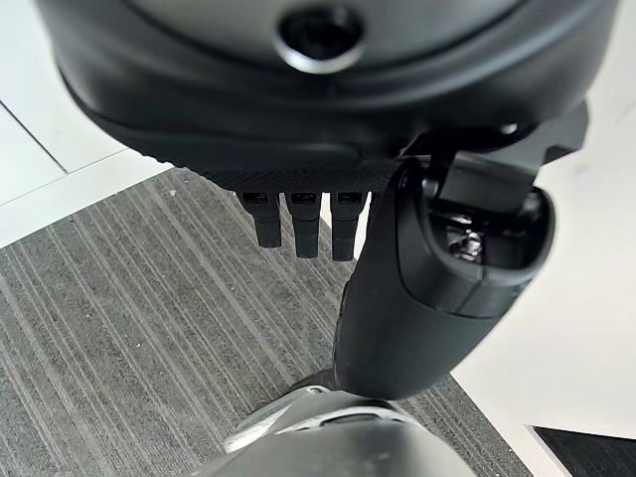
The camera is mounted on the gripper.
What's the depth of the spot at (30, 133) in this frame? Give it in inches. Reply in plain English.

The distance from the camera to the spot at (30, 133) is 17.1 in.

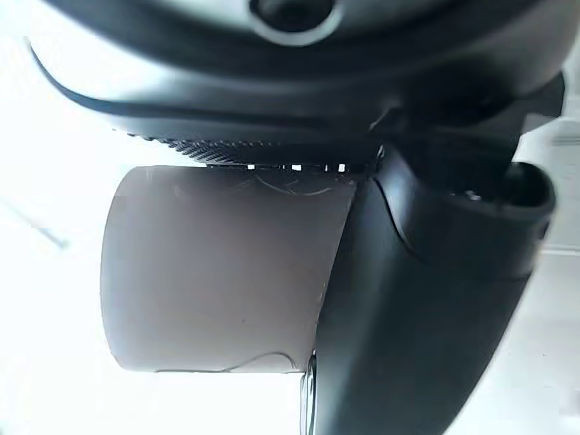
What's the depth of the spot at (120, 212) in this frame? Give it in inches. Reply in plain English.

The distance from the camera to the spot at (120, 212) is 3.5 in.

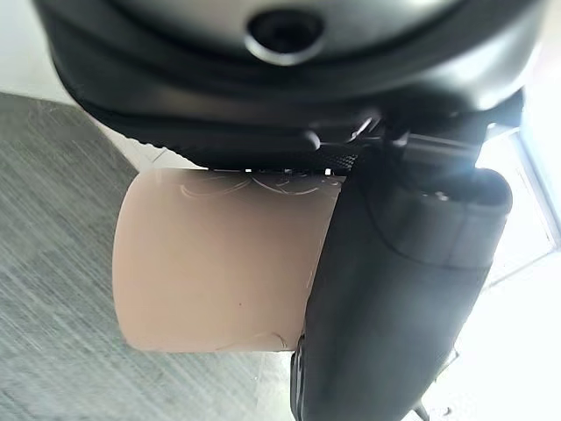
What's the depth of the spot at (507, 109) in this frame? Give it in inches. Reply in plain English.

The distance from the camera to the spot at (507, 109) is 2.0 in.

